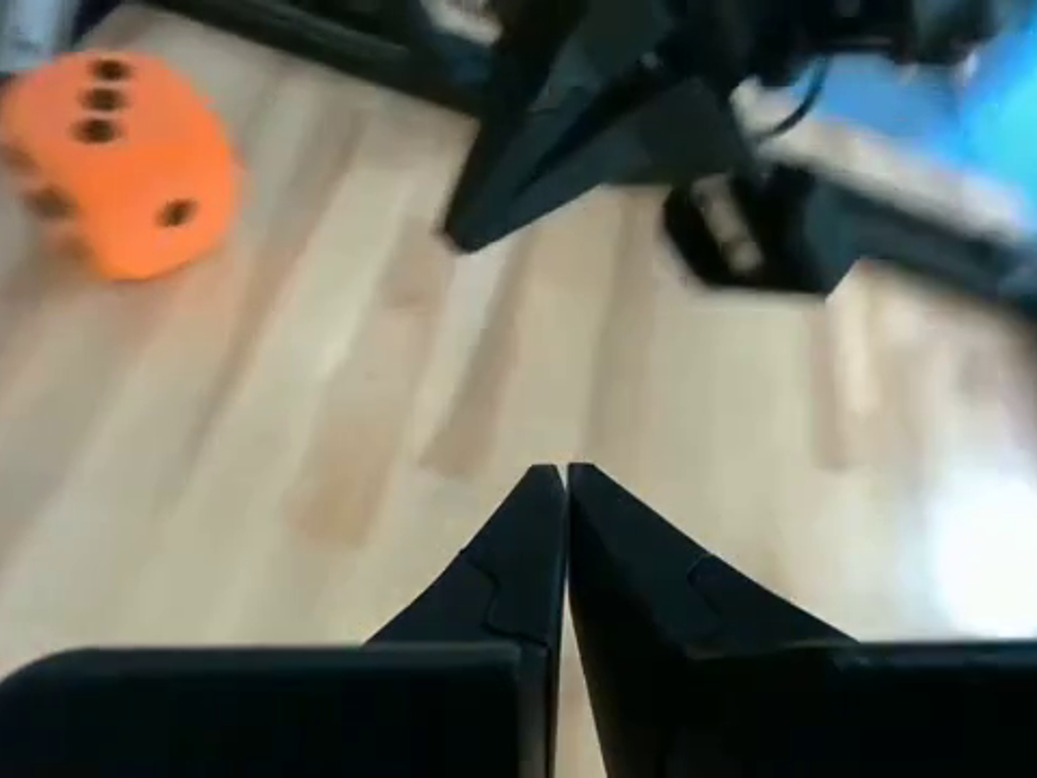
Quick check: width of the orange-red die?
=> 9.4 centimeters
